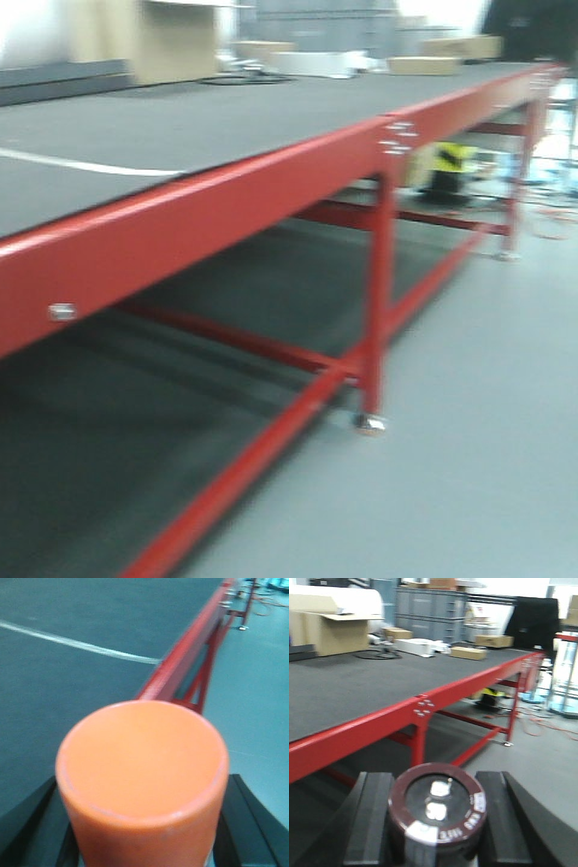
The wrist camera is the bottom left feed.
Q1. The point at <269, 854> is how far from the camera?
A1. approx. 3.0 inches

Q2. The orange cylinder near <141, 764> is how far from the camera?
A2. approx. 3.5 inches

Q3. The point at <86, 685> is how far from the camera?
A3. approx. 23.6 inches

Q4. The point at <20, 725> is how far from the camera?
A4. approx. 20.0 inches

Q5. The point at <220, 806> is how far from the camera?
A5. approx. 3.4 inches

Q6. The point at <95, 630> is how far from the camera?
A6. approx. 31.3 inches

